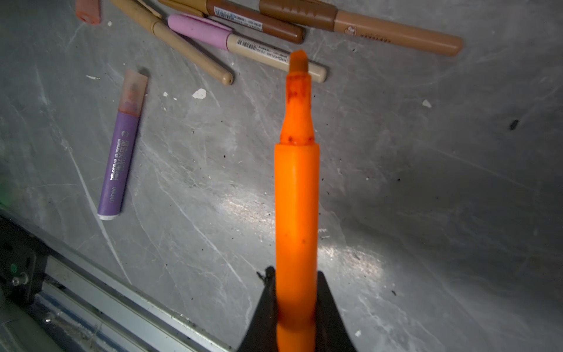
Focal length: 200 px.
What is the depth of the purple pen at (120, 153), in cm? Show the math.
True size ≈ 13.2 cm
Endpoints: (107, 220), (137, 72)
Size in the image = √((137 − 107)² + (220 − 72)²) = 151 px
Depth = focal length × true size / size in the image = 200 × 13.2 / 151 = 17.5 cm
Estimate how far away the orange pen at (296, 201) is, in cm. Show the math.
True size ≈ 1.5 cm
Endpoints: (275, 201), (318, 201)
Size in the image = 318 − 275 = 43 px
Depth = focal length × true size / size in the image = 200 × 1.5 / 43 = 7.0 cm
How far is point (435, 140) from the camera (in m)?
0.13
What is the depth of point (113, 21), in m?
0.19
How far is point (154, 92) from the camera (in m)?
0.18
